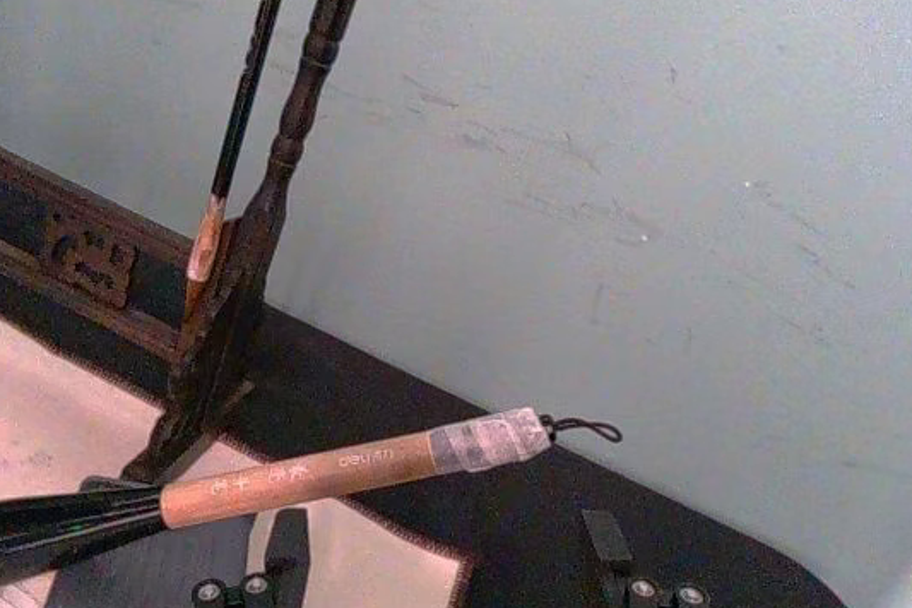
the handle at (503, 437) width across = 1.3 centimeters
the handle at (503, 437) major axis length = 11.3 centimeters
